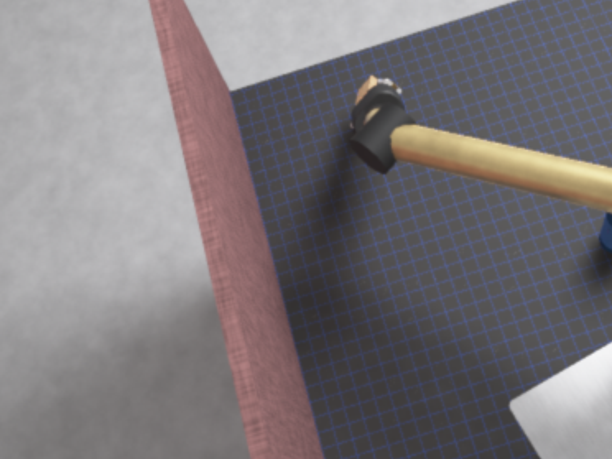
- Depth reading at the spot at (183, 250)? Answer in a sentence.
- The distance from the camera to the spot at (183, 250) is 7.2 feet.
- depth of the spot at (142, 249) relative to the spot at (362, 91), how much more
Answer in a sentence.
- The distance from the camera to the spot at (142, 249) exceeds that to the spot at (362, 91) by 2.8 feet.
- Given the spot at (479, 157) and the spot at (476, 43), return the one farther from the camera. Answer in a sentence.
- Between the spot at (476, 43) and the spot at (479, 157), the one that lies farther from the camera is the spot at (476, 43).
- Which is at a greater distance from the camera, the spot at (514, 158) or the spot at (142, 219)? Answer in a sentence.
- In this photo, of the spot at (514, 158) and the spot at (142, 219), the more distant one is the spot at (142, 219).
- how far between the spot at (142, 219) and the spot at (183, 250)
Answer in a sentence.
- From the spot at (142, 219) to the spot at (183, 250) it is 0.5 feet.
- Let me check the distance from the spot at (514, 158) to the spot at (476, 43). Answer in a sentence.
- The straight-line distance between the spot at (514, 158) and the spot at (476, 43) is 1.7 feet.
